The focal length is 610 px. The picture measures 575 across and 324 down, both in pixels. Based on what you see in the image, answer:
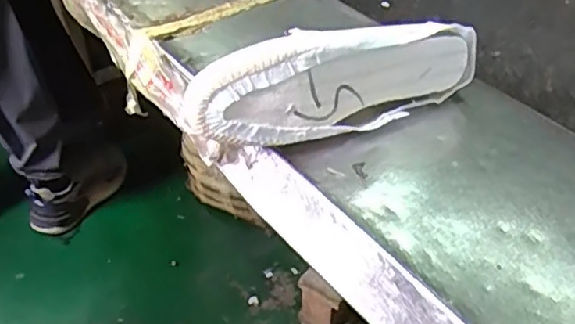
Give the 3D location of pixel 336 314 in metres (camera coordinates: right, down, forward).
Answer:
(0.092, 0.287, 1.145)

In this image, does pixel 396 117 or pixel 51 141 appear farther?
pixel 51 141

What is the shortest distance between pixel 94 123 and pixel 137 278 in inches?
13.39

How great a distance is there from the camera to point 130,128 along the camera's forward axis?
1.344 meters

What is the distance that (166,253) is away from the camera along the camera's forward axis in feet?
4.400

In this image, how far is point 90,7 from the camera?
78.0 centimetres

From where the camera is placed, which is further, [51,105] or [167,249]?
[167,249]

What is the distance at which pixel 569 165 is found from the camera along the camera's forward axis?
48.1 cm

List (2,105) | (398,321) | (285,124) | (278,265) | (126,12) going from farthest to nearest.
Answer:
(278,265) → (2,105) → (126,12) → (285,124) → (398,321)

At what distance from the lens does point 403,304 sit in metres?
0.398

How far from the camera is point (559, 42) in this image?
72.0cm

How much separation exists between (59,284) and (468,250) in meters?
1.075

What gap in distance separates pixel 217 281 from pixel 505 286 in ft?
3.114

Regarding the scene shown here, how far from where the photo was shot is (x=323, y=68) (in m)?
0.472

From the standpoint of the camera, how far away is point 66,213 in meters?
1.374

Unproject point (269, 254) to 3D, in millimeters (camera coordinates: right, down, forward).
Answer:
(-40, 203, 1334)

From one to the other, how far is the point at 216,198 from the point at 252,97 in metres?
0.975

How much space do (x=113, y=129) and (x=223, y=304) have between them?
448 millimetres

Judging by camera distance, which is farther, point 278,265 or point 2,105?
point 278,265

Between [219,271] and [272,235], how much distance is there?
0.149 metres

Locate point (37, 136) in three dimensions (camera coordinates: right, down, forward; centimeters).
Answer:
(-51.0, -5.2, 123.6)

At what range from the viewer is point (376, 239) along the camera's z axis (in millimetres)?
422

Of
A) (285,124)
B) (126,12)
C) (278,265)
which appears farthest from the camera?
(278,265)
